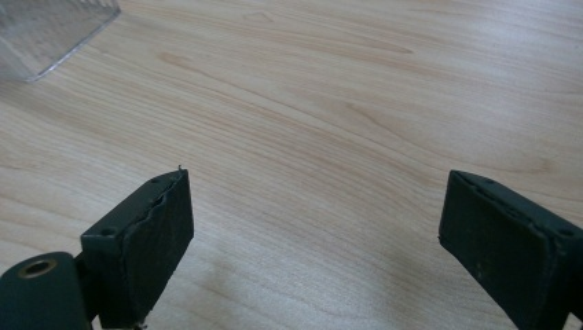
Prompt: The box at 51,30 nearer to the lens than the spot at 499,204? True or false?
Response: false

